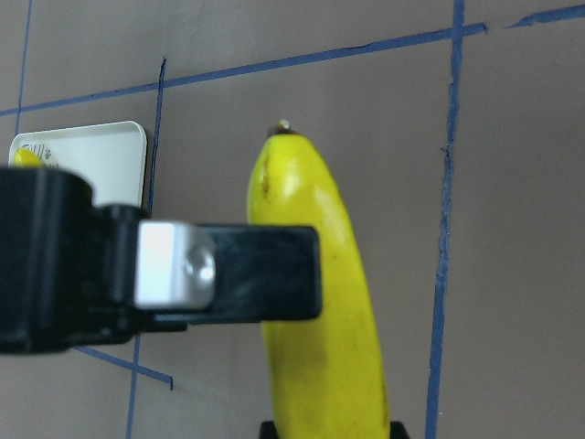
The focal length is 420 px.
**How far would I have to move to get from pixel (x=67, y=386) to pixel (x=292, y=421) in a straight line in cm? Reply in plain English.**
Around 67.6 centimeters.

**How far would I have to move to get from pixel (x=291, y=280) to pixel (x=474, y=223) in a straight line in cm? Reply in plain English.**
Around 30.9 centimeters.

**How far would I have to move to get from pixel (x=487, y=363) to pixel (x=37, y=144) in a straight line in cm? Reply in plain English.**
Around 78.7 centimeters.

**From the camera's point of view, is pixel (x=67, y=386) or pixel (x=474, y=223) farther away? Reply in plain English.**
That would be pixel (x=67, y=386).

